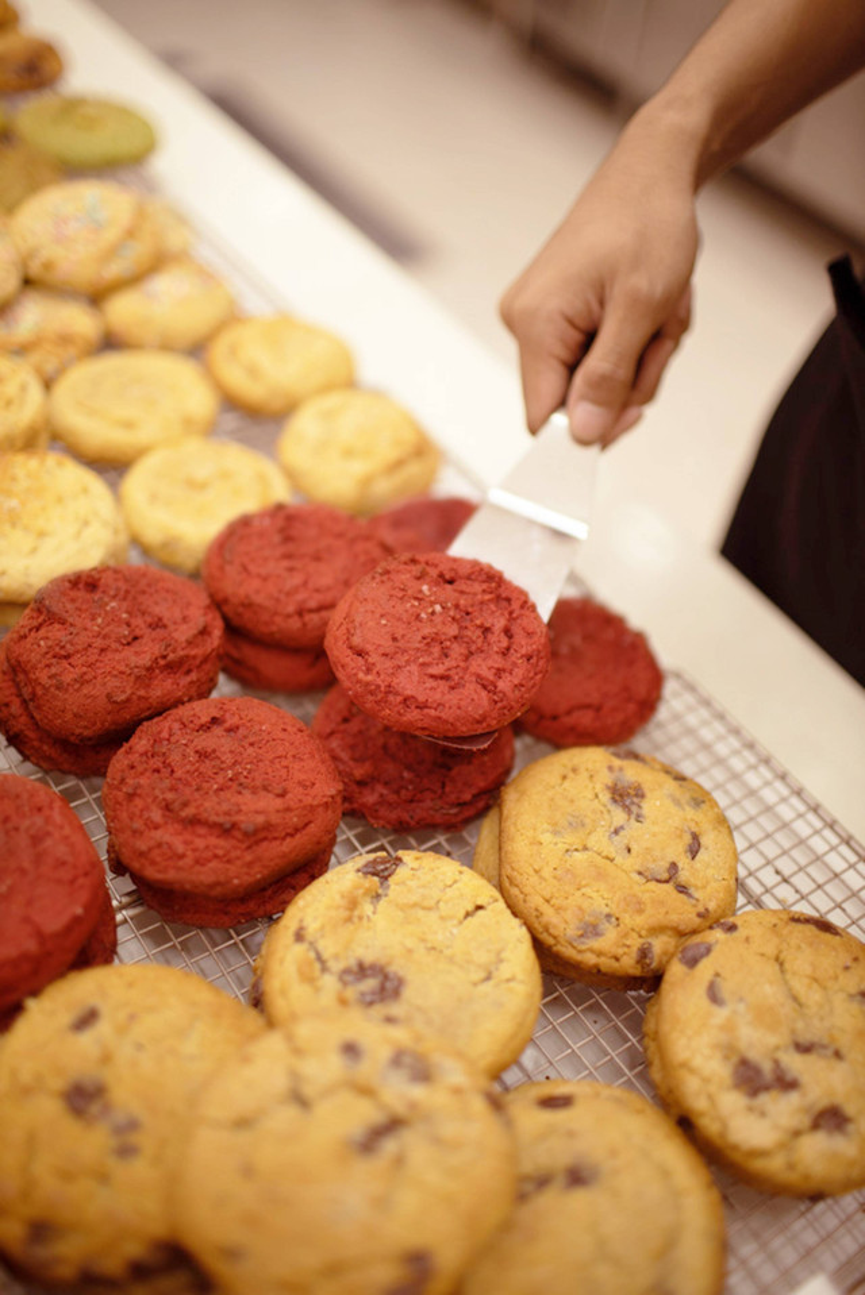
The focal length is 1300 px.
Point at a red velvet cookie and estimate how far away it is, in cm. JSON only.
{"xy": [222, 797], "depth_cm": 50.7}
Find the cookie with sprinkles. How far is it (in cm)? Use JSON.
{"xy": [85, 235], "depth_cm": 76.8}
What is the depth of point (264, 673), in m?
0.623
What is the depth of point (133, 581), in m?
0.577
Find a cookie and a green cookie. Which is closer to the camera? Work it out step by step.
Cookie: pixel (407, 955), depth ≈ 48.9 cm
Green cookie: pixel (84, 131), depth ≈ 85.4 cm
Compare the depths: 48.9 < 85.4
Answer: cookie
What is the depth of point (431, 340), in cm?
84.6
